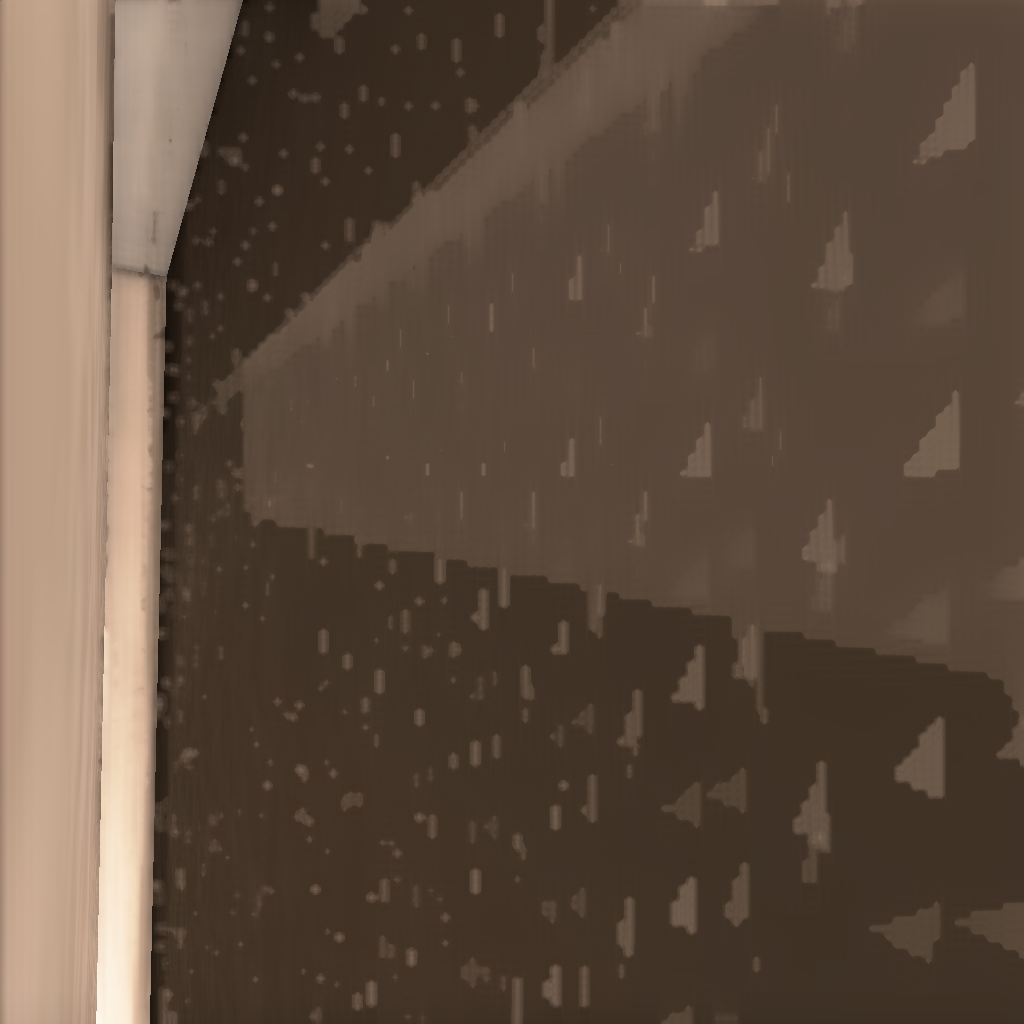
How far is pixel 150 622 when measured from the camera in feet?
4.78

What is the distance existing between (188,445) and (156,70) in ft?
1.51

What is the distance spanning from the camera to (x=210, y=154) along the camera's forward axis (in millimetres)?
814

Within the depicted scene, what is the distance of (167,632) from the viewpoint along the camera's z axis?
1253 mm

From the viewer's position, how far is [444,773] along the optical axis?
0.23 meters

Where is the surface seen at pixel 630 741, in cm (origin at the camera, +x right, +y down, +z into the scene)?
(2.5, 4.9, 14.6)

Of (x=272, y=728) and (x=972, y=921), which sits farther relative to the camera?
(x=272, y=728)

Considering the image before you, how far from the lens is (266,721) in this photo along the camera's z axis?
0.47 meters

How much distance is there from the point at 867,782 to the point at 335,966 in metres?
0.32

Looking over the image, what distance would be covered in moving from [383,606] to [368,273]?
0.15 m

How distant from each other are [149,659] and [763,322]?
1607 millimetres

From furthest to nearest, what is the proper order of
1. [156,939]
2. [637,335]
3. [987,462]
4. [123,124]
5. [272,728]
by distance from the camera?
[156,939], [123,124], [272,728], [637,335], [987,462]

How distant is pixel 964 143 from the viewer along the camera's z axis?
9.1cm

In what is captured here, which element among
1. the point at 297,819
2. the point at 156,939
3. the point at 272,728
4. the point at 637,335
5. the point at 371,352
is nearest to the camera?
the point at 637,335

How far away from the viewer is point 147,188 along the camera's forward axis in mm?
1022

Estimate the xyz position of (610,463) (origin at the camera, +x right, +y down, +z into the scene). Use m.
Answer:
(0.022, -0.011, 0.153)

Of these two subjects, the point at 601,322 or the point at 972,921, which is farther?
the point at 601,322

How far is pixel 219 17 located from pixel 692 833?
0.80 metres

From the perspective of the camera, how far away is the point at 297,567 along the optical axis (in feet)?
1.33

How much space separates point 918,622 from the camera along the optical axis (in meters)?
0.10

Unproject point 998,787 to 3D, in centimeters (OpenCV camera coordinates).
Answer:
(6.1, 3.5, 8.6)

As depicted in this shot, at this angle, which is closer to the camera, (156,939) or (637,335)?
(637,335)

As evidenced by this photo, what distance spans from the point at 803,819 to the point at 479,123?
206 mm
